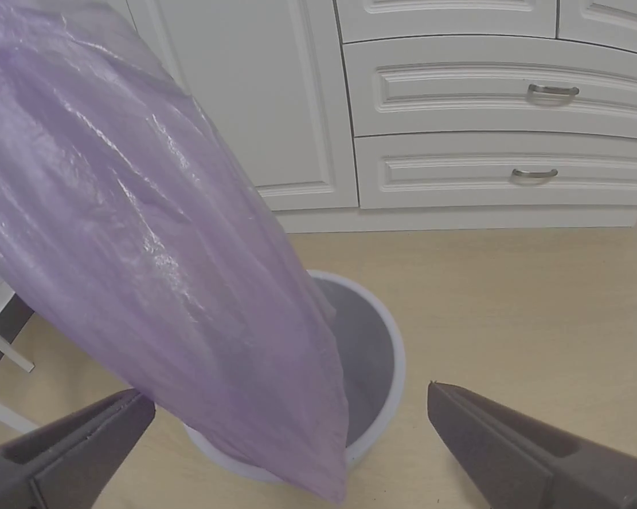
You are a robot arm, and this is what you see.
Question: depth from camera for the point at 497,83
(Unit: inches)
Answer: 18.0 in

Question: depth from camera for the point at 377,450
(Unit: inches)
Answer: 15.6 in

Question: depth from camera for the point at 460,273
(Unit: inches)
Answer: 24.5 in

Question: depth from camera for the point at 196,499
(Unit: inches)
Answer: 14.0 in

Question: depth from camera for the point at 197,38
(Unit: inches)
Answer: 18.2 in

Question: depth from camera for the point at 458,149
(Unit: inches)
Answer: 22.3 in

